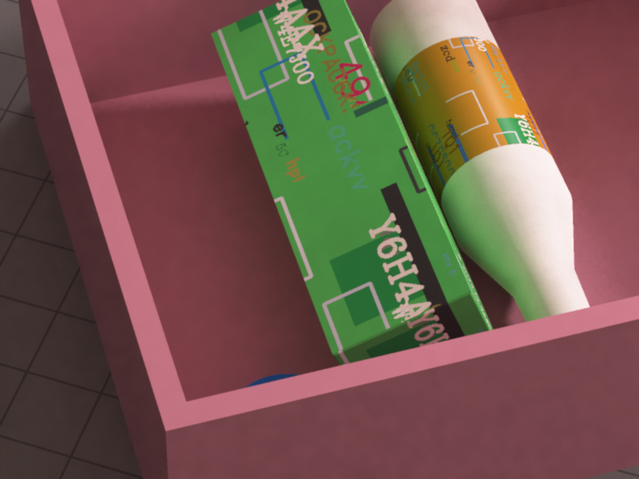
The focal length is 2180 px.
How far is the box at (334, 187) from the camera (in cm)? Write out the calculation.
True size ≈ 6.9 cm
Edge pixels: (279, 212), (415, 152)
Apparent size = √((415 - 279)² + (212 - 152)²) = 149 px
Distance from the camera = focal length × true size / apparent size = 2180 × 6.9 / 149 = 101.0 cm
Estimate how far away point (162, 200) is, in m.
1.105
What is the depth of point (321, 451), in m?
0.924
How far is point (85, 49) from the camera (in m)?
1.114
